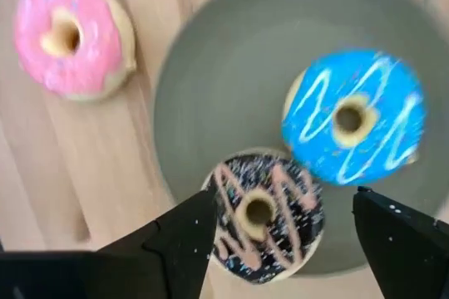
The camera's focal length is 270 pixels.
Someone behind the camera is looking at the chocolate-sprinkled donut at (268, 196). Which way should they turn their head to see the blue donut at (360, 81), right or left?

right

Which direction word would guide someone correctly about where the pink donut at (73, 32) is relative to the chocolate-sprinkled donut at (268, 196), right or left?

left

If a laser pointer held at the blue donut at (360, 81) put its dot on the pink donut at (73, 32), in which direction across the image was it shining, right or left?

left

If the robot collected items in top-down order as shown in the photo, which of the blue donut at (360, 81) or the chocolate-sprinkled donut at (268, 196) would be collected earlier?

the blue donut

